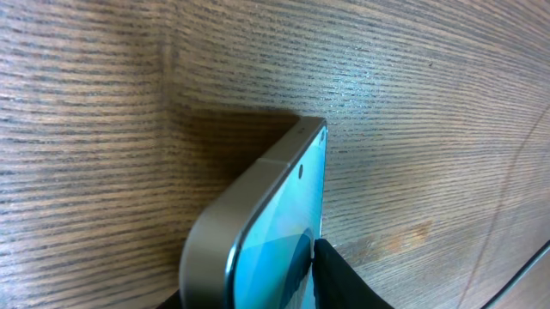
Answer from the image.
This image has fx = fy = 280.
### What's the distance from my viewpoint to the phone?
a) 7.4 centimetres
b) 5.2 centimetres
b

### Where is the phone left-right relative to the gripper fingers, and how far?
Left 0.4 centimetres.

